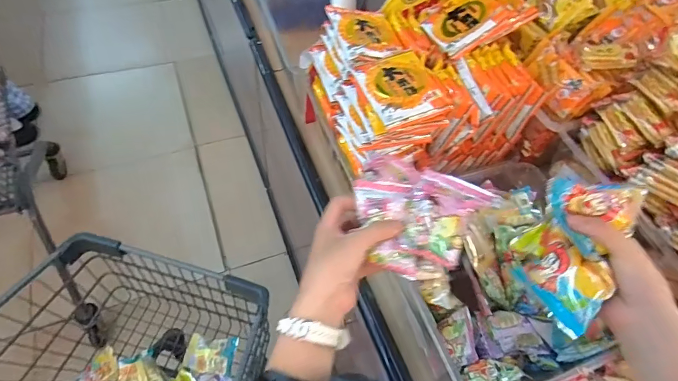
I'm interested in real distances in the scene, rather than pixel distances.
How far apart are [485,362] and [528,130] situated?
0.363m

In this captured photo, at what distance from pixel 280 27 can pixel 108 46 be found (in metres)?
1.529

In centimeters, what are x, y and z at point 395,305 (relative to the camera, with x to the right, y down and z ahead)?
(9.2, 18.5, 63.7)

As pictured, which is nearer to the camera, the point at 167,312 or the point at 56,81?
the point at 167,312

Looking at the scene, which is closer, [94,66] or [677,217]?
[677,217]

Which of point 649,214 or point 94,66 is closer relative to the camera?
point 649,214

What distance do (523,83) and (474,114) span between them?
9.7 cm

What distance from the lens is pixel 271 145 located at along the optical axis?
1287mm

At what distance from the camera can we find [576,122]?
579mm

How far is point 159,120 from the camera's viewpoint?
178.8 cm

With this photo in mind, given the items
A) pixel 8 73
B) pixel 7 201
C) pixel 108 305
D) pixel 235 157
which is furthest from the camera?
pixel 8 73

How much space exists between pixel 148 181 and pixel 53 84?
733 millimetres

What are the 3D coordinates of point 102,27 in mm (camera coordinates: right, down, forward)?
(-1278, -885, 2143)

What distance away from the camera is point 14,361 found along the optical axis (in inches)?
25.40

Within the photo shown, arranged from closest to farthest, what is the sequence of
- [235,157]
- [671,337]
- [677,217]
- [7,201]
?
[671,337], [677,217], [7,201], [235,157]

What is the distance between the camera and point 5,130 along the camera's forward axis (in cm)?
107.7

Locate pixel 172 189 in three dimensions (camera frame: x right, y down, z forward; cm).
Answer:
(-71.8, -0.2, 171.2)

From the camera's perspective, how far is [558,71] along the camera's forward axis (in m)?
0.601

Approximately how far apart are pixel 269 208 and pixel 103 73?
45.56 inches

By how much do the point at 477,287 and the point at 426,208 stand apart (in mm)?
302

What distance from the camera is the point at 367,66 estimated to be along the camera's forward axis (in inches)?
23.21

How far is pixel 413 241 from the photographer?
364 millimetres

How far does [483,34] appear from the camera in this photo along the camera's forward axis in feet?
1.892
